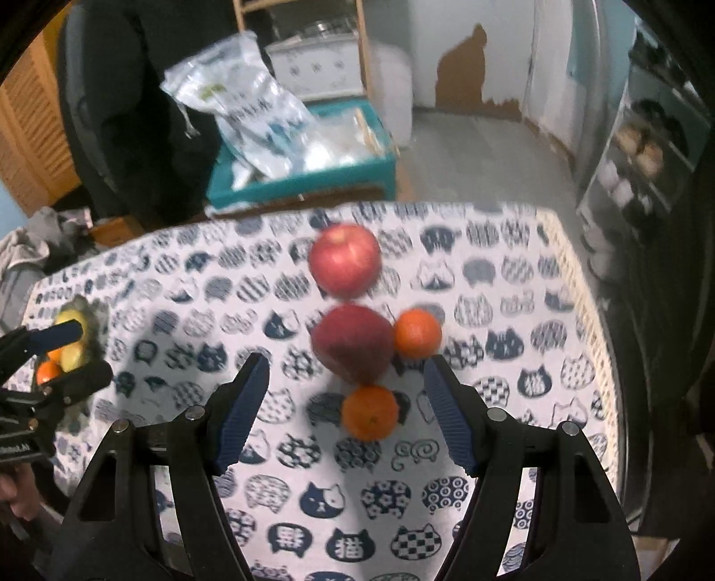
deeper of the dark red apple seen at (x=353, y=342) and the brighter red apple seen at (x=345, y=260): brighter red apple
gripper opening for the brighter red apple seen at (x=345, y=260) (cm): 7.0
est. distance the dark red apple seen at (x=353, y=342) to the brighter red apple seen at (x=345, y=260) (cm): 7.5
